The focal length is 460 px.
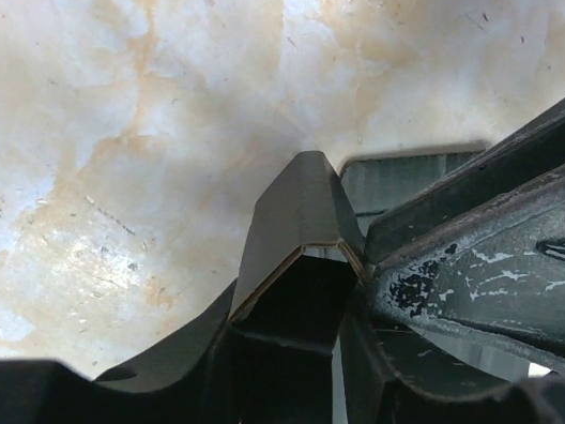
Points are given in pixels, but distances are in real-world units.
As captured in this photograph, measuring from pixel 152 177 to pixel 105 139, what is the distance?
0.064 ft

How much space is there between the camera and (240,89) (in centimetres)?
15.8

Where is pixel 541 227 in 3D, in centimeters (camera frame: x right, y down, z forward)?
(4.9, 0.3, 8.6)

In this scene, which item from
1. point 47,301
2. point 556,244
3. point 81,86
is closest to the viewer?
point 556,244

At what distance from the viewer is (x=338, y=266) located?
0.11m

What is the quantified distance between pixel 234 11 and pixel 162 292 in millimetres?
106

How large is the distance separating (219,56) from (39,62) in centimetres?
5.4

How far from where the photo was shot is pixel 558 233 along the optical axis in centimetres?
8.6

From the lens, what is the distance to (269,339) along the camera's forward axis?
10.4 centimetres

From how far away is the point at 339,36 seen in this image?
6.19 inches

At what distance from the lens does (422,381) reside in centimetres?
7.1

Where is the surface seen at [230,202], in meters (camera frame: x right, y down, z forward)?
(-0.019, -0.003, 0.173)

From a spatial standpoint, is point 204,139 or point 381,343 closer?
point 381,343

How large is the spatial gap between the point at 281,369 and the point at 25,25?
0.12 meters

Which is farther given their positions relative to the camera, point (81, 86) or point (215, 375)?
point (81, 86)

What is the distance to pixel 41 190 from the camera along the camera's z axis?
6.19 inches

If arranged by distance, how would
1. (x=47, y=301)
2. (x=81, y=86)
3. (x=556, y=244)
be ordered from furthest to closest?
(x=47, y=301), (x=81, y=86), (x=556, y=244)

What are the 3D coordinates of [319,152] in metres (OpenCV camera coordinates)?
(0.014, -0.021, 0.169)

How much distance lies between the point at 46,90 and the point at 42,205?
0.04 metres

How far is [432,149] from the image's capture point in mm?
181

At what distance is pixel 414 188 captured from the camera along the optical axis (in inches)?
7.36

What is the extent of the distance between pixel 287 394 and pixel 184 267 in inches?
3.31

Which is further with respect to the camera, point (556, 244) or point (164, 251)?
point (164, 251)
